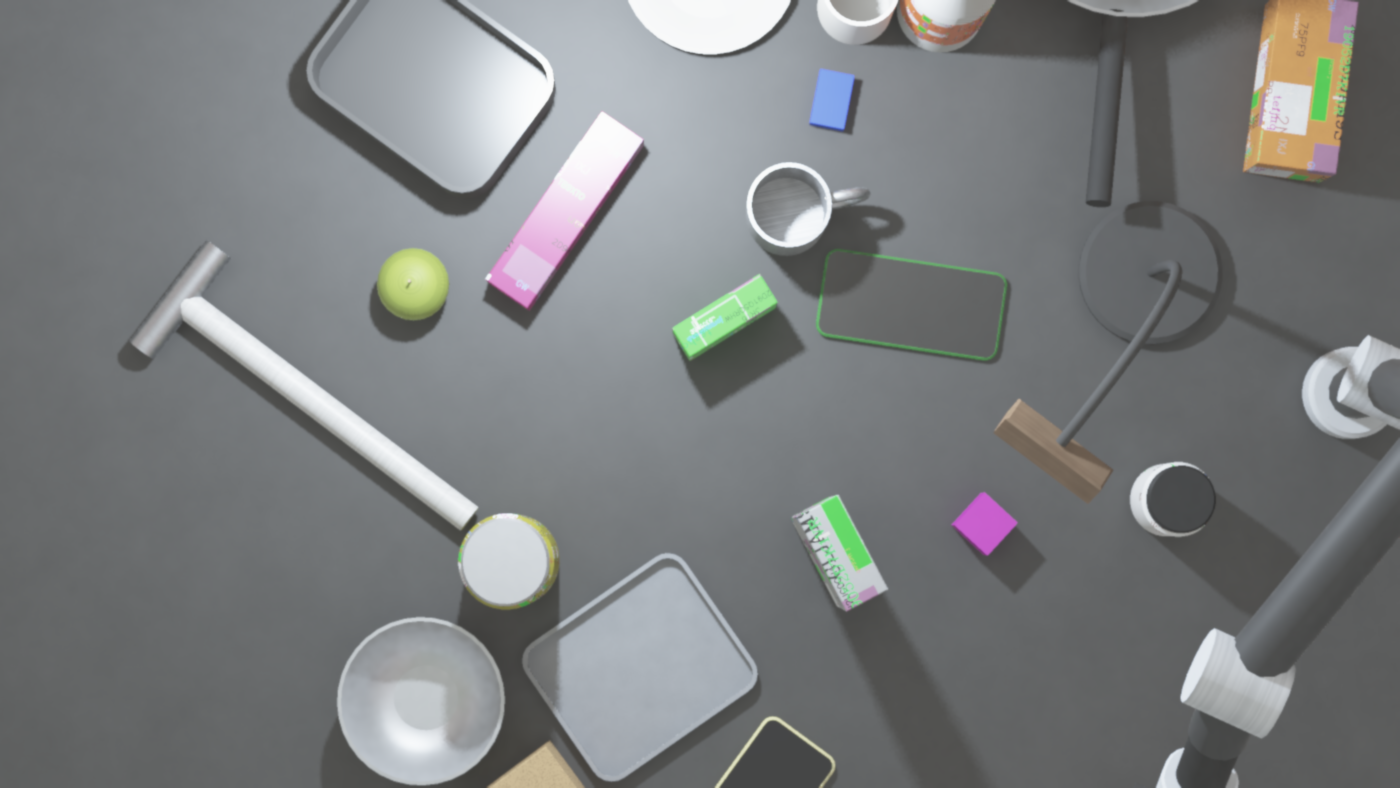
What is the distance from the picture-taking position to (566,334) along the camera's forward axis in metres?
2.769

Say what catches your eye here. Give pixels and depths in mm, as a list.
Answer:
- bin [434,86]: 2774 mm
- phone [911,304]: 2762 mm

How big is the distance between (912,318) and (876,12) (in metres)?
0.269

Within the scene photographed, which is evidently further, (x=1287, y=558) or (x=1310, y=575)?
(x=1287, y=558)

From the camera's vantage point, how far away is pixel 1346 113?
2.778 metres

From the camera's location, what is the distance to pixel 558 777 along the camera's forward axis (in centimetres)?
267.7

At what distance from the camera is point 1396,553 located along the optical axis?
2763mm

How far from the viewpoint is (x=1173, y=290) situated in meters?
2.445

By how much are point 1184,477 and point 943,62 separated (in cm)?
42.3

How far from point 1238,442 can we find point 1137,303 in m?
0.151

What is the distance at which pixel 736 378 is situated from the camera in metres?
2.768

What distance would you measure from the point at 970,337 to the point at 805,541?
9.35 inches

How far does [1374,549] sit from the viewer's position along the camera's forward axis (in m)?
2.306

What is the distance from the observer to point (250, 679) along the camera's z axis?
2.756 metres

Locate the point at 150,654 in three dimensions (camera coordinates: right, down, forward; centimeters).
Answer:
(-47.6, 22.5, 275.6)

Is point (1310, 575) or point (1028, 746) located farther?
point (1028, 746)

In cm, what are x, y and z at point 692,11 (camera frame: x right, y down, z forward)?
(-0.7, -33.3, 277.7)
